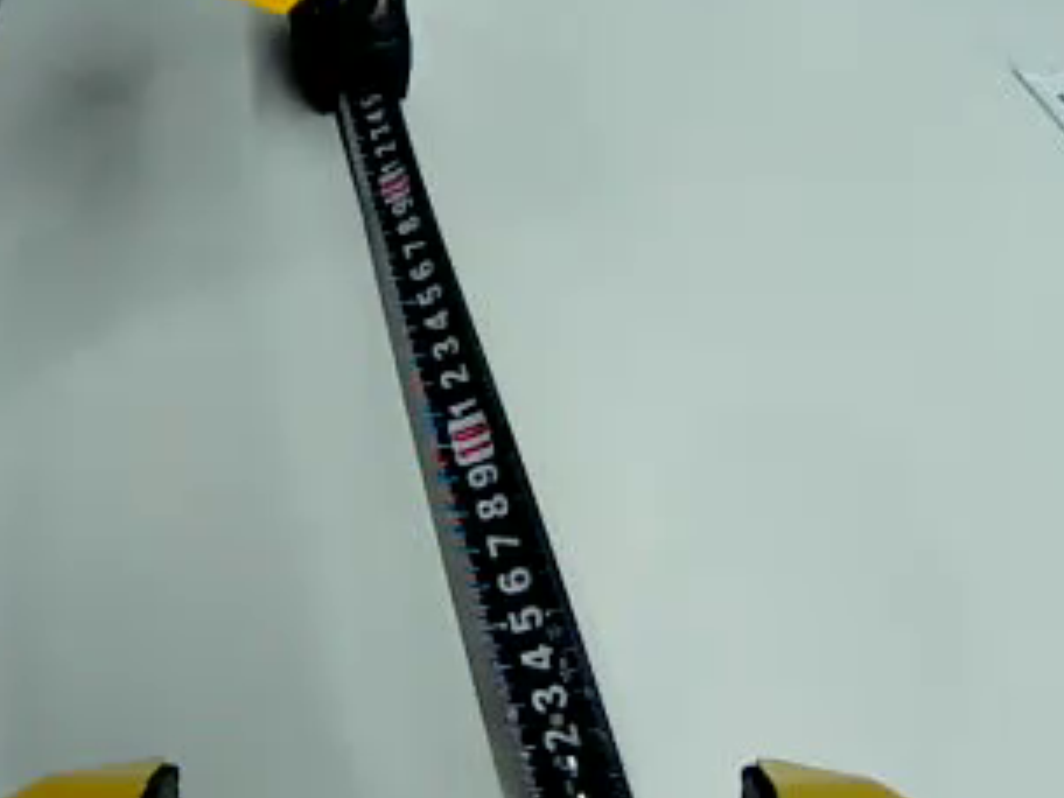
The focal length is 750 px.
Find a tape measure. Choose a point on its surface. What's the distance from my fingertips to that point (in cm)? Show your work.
Where the fingertips would meet: pixel (461, 765), depth ≈ 12.5 cm
Tape measure: pixel (544, 719), depth ≈ 15.5 cm
Ahead = object depth − fingertip depth = 15.5 − 12.5 = 3.0 cm
Right of the fingertips ≈ 1.9 cm
Down from the fingertips ≈ 0.3 cm
Distance = √(ahead² + right² + down²) = √(3.0² + 1.9² + 0.3²) = 3.6 cm
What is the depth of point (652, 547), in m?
0.186
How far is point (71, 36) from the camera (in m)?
0.328
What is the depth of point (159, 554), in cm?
19.4
